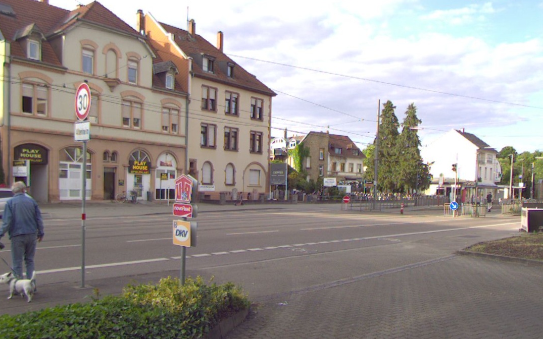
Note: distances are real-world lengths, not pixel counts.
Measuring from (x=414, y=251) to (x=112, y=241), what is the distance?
8.67 meters

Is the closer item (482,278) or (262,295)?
(262,295)

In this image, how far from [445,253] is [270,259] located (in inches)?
193

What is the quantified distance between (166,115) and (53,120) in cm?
1054

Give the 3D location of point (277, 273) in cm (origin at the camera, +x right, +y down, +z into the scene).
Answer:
(11, 206, 1019)

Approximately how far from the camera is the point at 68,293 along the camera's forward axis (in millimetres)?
7441

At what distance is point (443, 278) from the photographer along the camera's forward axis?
953cm

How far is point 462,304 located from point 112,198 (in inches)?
1366

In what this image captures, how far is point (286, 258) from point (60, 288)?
605 cm

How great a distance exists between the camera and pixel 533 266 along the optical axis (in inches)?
430

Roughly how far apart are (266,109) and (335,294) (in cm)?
4670

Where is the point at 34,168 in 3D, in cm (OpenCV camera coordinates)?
(-1741, -6, 3580)

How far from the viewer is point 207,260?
11.9m

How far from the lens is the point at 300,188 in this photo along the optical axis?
2430 inches

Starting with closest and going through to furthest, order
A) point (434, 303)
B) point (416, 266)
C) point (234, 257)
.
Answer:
point (434, 303) < point (416, 266) < point (234, 257)

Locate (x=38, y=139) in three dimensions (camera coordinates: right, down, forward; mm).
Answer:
(-16124, -1996, 33962)

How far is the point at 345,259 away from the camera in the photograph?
12484 mm

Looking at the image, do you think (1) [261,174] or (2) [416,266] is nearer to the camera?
(2) [416,266]

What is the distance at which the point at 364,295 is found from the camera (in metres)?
8.00

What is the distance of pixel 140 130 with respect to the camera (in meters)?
40.8

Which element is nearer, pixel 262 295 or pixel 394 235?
pixel 262 295

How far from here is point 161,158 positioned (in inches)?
1685

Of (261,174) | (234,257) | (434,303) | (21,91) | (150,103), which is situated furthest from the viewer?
(261,174)
